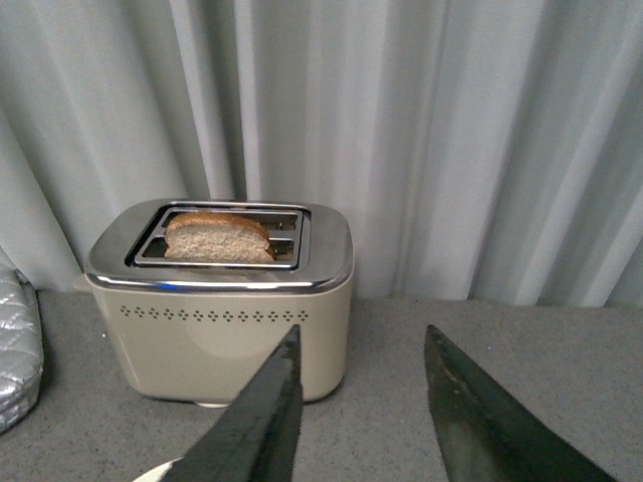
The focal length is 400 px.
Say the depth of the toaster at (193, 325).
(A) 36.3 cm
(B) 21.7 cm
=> A
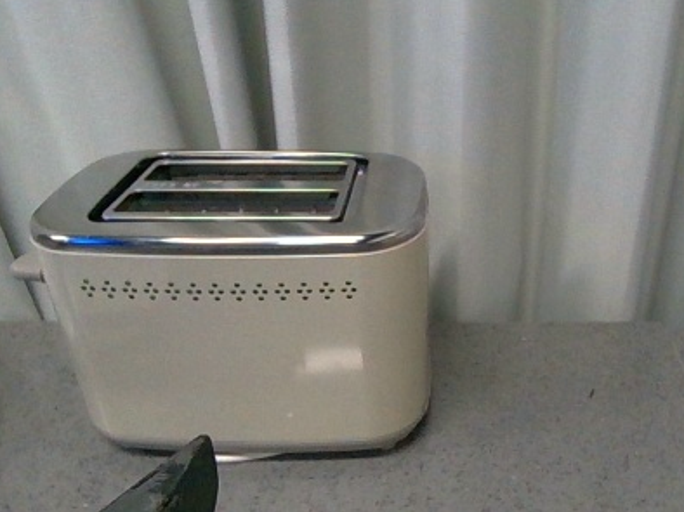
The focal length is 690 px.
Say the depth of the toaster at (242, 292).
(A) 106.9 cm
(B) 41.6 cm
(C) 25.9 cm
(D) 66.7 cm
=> B
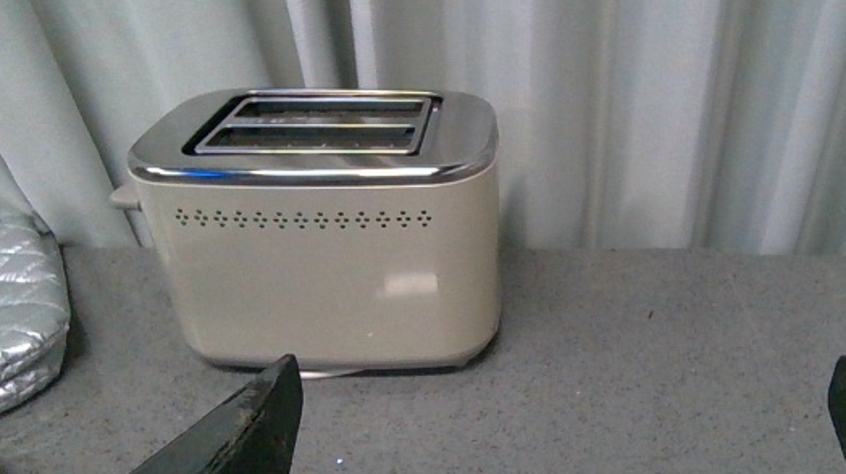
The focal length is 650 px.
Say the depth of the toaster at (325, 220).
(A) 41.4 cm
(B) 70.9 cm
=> A
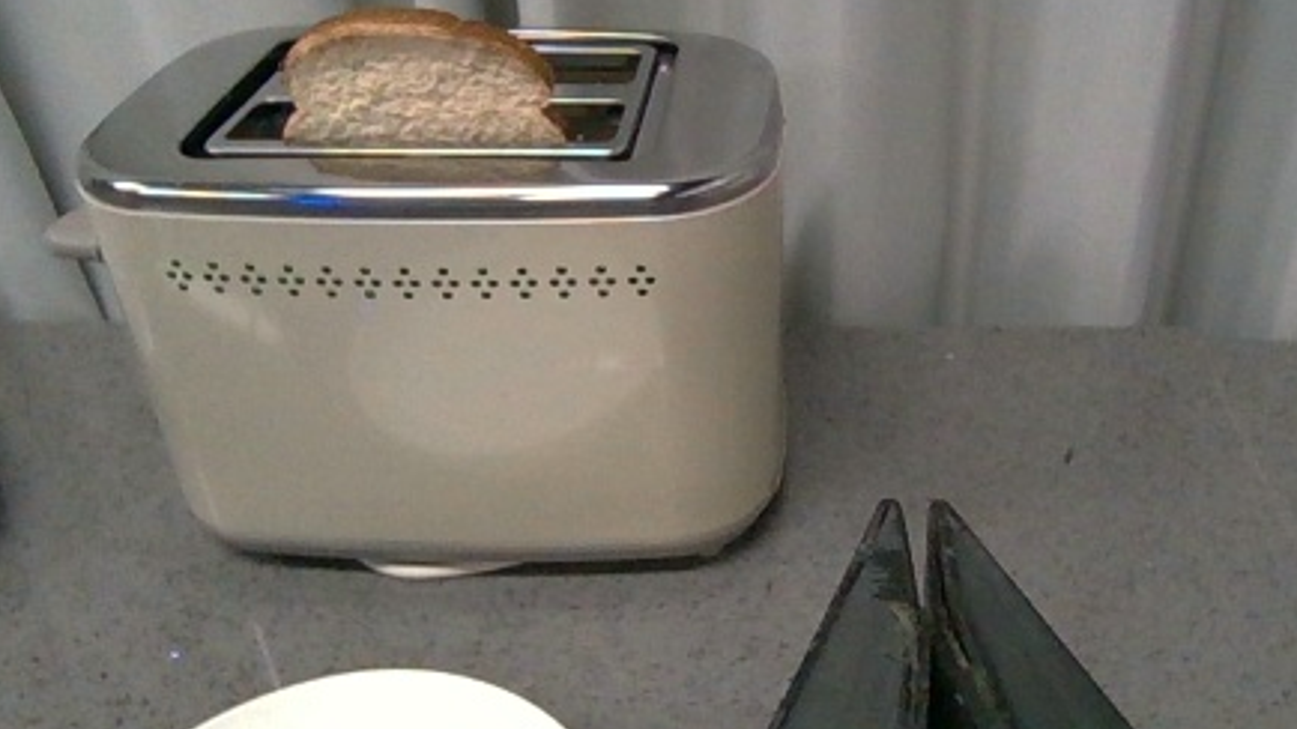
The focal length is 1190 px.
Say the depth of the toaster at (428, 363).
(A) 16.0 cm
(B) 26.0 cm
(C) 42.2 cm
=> C
